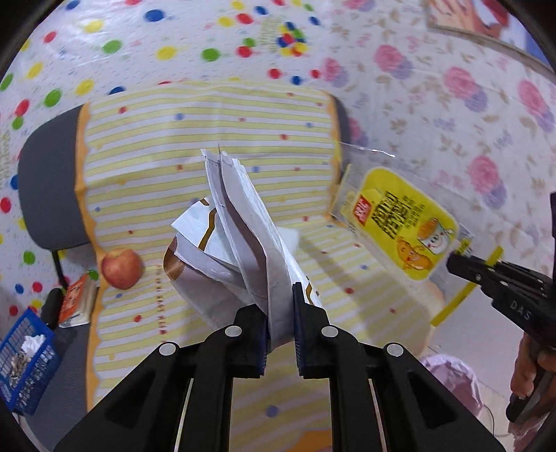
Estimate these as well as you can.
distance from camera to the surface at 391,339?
Maybe 9.5 in.
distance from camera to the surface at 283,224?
Maybe 20.2 in.
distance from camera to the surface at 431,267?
Maybe 6.6 in.
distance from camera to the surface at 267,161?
Maybe 16.8 in.
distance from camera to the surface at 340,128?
Maybe 19.2 in.
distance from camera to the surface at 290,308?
Maybe 3.7 in.
